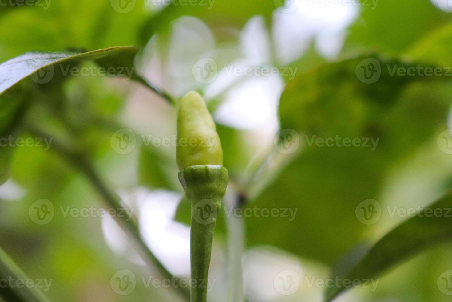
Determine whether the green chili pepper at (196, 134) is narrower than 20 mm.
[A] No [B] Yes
B
